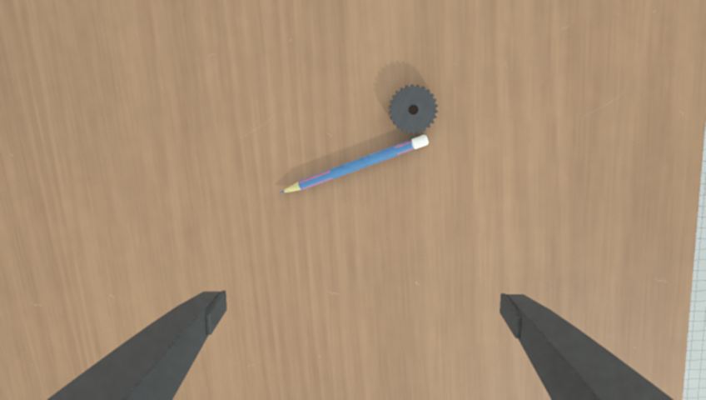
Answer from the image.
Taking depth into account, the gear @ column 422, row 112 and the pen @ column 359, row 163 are 5 cm apart.
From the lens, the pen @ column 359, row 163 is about 35 cm away.
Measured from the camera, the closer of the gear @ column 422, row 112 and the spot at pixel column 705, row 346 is the gear @ column 422, row 112.
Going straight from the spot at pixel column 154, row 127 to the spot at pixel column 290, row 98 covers 10 cm.
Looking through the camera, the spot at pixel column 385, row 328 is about 38 cm away.
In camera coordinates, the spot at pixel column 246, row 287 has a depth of 38 cm.
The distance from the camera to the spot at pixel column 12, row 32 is 35 cm.
